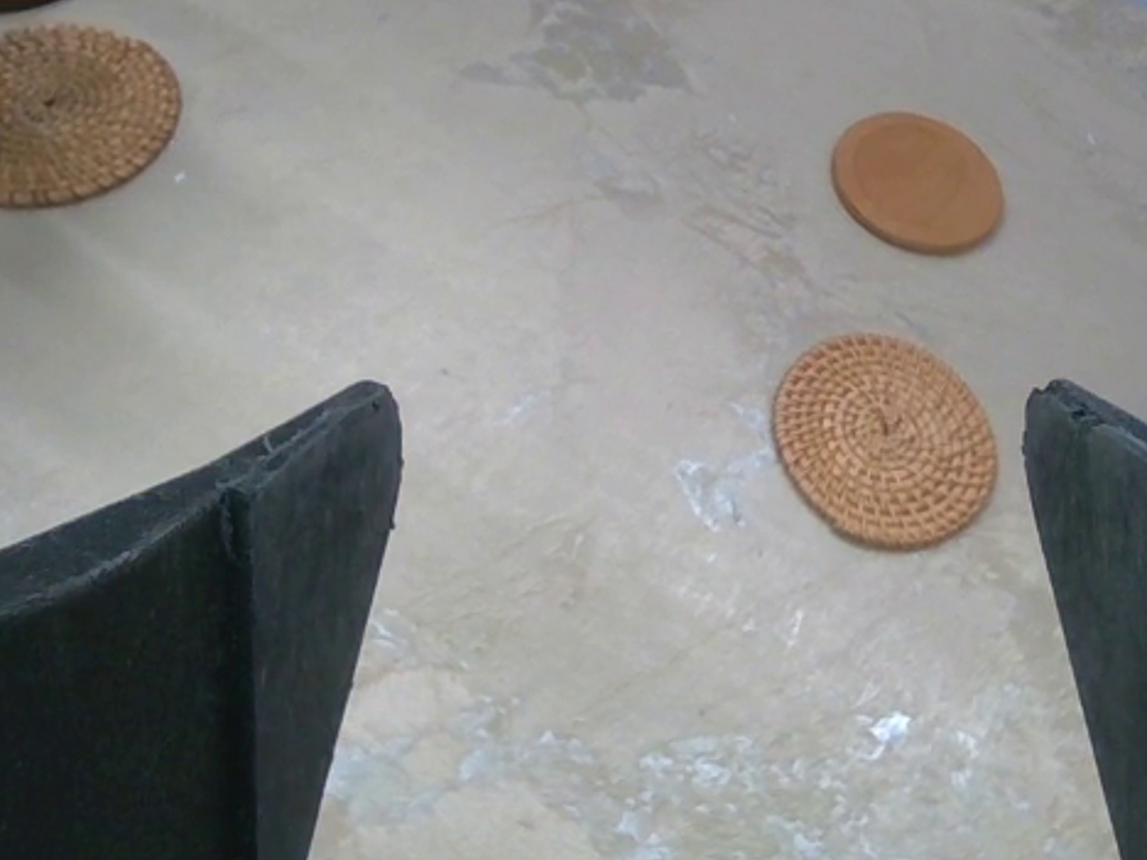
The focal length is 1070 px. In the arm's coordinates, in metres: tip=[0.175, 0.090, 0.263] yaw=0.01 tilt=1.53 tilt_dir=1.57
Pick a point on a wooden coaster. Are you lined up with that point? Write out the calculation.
Wooden coaster: pixel (915, 177)
Where the gripper would land, going straight down: (588, 788)
Offset right in the picture ≈ 0.146 m
Offset up in the picture ≈ 0.295 m
Picture right, in the arm's axes = (cos(yaw), sin(yaw)) = (cos(0.01), sin(0.01)) = (1.000, 0.010)
Picture up, in the arm's axes = (-sin(yaw), cos(yaw)) = (-0.010, 1.000)
Move = offset right * picture right + offset up * picture up = 0.146 * (1.000, 0.010) + 0.295 * (-0.010, 1.000) = (0.143, 0.296) m
Goal = tip + move = (0.175, 0.090) + (0.143, 0.296) = (0.318, 0.386) m
Distance to move = sqrt(0.143^2 + 0.296^2) = 0.329 m
Lined up (within 0.02 m)? 0.329 >= 0.02, so no
